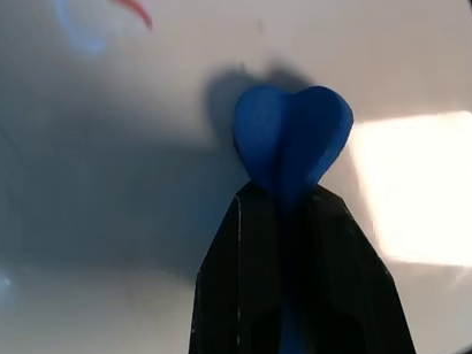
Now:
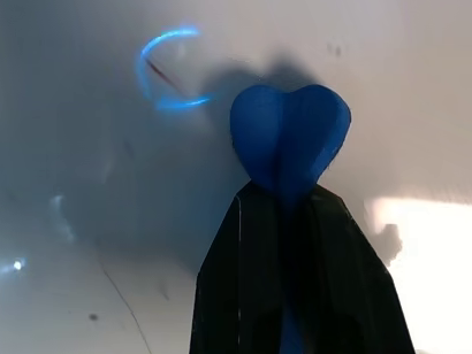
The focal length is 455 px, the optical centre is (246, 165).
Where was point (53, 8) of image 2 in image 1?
out of view
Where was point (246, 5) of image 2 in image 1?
out of view
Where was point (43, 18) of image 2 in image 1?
out of view
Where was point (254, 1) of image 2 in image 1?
out of view
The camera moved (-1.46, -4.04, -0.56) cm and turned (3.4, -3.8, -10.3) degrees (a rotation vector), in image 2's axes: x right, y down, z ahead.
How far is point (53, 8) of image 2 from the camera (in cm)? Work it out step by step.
Same point in image 1: out of view, so can't triangulate
Depth by eye ≈ 12.5 cm
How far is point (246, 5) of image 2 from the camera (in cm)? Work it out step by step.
Same point in image 1: out of view, so can't triangulate
Depth by eye ≈ 12.7 cm
